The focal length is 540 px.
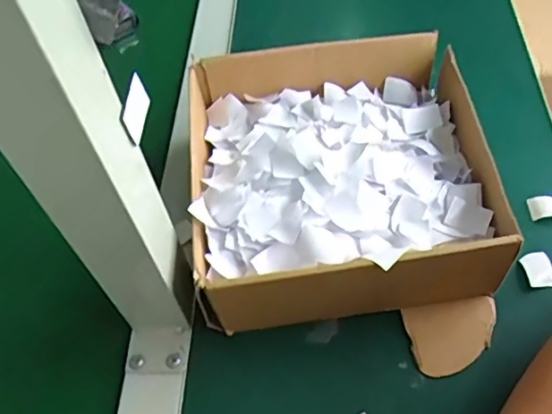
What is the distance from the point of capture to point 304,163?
367 mm

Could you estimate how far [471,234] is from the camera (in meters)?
0.360

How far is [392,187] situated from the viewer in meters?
0.370

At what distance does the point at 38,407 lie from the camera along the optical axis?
0.385 m

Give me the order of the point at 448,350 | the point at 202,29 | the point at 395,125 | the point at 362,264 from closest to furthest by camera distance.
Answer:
the point at 362,264 < the point at 448,350 < the point at 395,125 < the point at 202,29

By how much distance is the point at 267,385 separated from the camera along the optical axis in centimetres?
35.1

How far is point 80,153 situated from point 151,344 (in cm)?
18.0

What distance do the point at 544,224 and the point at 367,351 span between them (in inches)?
6.90

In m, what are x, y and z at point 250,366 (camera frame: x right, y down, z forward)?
(-0.017, 0.107, 0.360)

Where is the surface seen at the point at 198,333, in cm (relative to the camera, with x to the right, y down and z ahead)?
(-5.3, 8.7, 37.3)

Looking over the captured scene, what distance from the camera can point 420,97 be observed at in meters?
0.459

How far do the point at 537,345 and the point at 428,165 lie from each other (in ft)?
0.476

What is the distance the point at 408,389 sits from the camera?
1.122ft

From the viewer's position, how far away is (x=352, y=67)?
17.84 inches

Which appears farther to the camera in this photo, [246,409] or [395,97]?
[395,97]

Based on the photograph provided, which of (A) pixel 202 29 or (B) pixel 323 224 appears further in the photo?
(A) pixel 202 29

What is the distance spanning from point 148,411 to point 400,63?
32.5cm

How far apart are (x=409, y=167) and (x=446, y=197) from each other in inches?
1.32

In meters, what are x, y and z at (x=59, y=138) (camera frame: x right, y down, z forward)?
(-0.087, -0.027, 0.229)

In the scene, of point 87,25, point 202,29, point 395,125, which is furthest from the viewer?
point 202,29

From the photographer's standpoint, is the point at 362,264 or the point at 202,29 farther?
the point at 202,29

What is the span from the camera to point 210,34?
21.87 inches

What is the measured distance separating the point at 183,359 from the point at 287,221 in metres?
0.118
